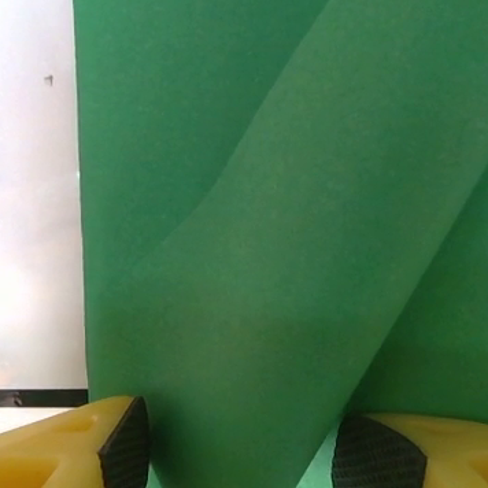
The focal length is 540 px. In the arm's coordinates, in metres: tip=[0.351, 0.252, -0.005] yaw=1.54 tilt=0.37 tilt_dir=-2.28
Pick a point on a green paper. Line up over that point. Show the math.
Green paper: at (309, 69)
Where the gripper would land: (261, 422)
Gap right in the image ≈ 0.010 m
Gap up in the image ≈ 0.058 m
Image right, in the arm's axes = (cos(yaw), sin(yaw)) = (cos(1.54), sin(1.54)) = (0.031, 1.000)
Image up, in the arm's axes = (-sin(yaw), cos(yaw)) = (-1.000, 0.031)
Move = gap right × image right + gap up × image up = 0.010 × (0.031, 1.000) + 0.058 × (-1.000, 0.031) = (-0.058, 0.012) m
Target = tip + move = (0.351, 0.252) + (-0.058, 0.012) = (0.293, 0.264) m
Length of the move = √((-0.058)² + 0.012²) = 0.059 m
Lined up already (within 0.02 m)? 0.059 ≥ 0.02, so no
